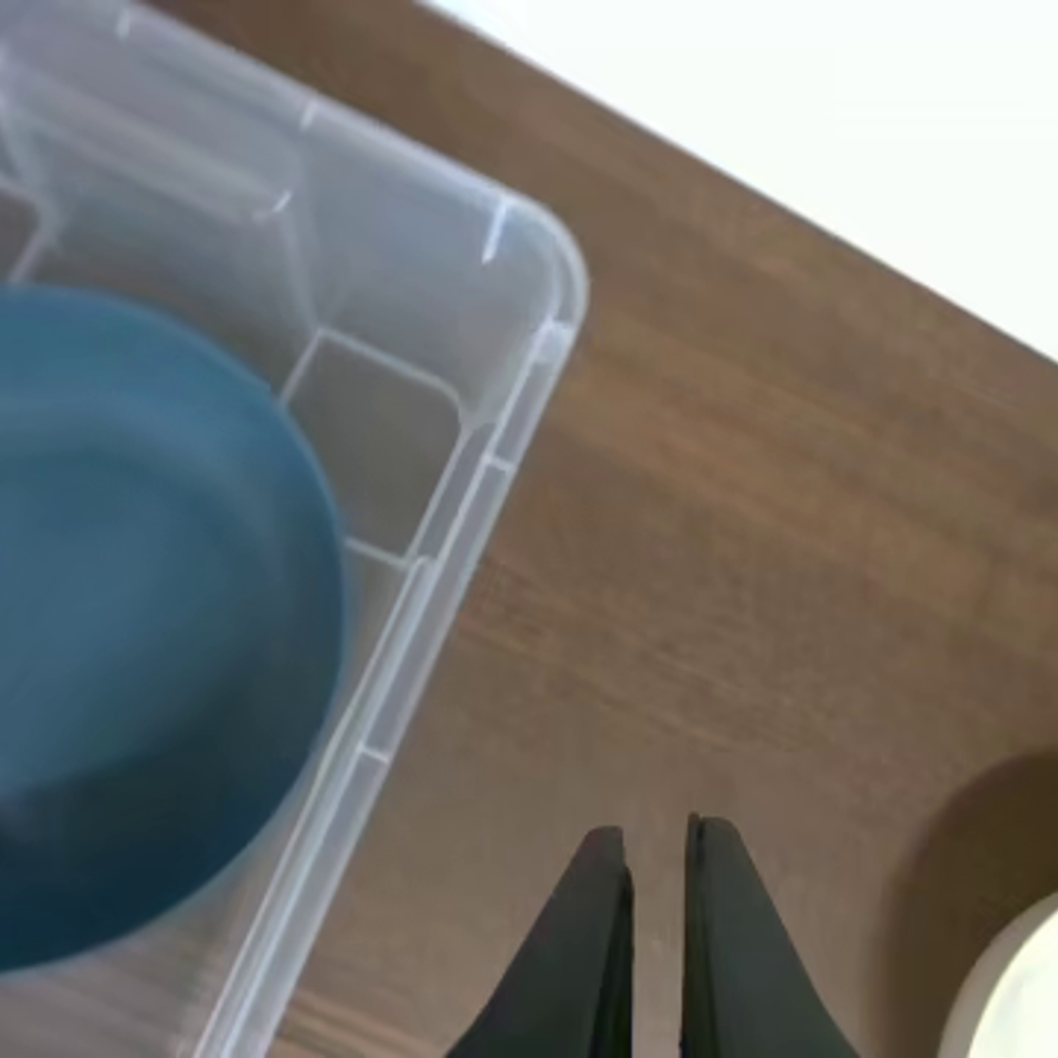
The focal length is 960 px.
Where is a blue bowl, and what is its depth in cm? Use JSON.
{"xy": [30, 583], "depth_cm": 33.7}
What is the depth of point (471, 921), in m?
0.359
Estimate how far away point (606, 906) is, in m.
0.077
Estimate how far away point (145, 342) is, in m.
0.324
